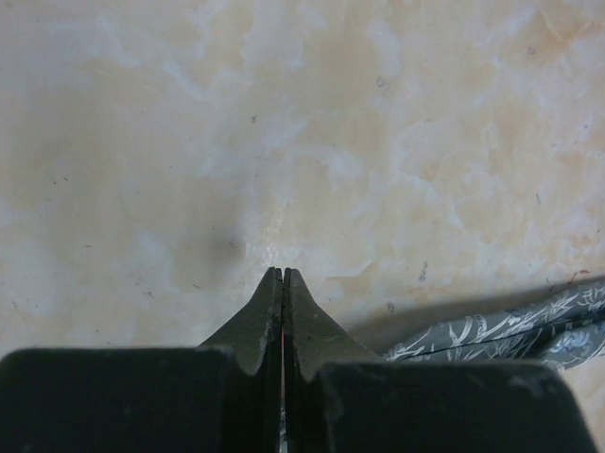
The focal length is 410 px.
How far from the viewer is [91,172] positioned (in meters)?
0.14

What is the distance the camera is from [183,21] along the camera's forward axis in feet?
0.48

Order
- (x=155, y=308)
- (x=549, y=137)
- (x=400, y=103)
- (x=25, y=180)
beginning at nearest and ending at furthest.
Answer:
(x=25, y=180)
(x=155, y=308)
(x=400, y=103)
(x=549, y=137)

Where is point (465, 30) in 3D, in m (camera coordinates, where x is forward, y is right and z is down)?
(0.204, 0.080, -0.097)

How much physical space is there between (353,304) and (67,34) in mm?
160

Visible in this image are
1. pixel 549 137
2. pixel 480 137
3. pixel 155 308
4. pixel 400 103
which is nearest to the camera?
pixel 155 308

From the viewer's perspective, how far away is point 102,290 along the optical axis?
5.85 inches

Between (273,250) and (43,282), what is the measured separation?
88mm

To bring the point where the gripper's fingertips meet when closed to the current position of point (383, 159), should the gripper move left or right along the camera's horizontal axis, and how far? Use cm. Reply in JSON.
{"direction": "right", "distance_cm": 4.5}

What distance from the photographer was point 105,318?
5.92 inches

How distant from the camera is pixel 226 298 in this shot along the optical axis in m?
0.17

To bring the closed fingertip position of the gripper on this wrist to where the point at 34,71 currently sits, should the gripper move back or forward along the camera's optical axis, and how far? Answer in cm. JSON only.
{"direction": "back", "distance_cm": 2.0}

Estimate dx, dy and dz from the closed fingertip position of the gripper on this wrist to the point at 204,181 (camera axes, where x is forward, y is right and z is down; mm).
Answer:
(10, -31, -37)

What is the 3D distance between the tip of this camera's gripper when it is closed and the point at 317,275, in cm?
4.2

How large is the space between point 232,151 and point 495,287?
0.17 meters

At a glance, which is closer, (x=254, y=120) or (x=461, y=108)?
(x=254, y=120)

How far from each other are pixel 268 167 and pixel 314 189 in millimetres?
23

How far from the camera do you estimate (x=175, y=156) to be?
0.501ft

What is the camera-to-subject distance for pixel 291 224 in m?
0.18

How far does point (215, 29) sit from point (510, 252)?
0.20m

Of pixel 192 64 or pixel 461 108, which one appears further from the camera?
pixel 461 108

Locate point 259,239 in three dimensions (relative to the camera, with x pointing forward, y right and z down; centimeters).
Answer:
(17.3, -1.9, 0.5)

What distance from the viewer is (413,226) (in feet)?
0.68

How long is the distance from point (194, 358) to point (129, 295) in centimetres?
13.2

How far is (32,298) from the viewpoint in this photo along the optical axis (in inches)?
5.47

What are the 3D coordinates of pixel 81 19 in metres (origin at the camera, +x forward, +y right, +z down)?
(0.133, -0.075, -0.070)

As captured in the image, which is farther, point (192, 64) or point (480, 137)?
point (480, 137)
